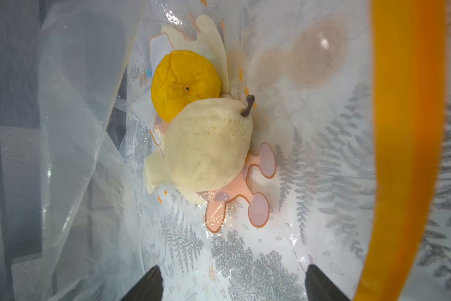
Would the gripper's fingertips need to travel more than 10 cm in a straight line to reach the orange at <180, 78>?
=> yes
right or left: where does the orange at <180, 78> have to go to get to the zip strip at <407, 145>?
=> right
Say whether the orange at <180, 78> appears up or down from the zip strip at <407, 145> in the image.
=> up
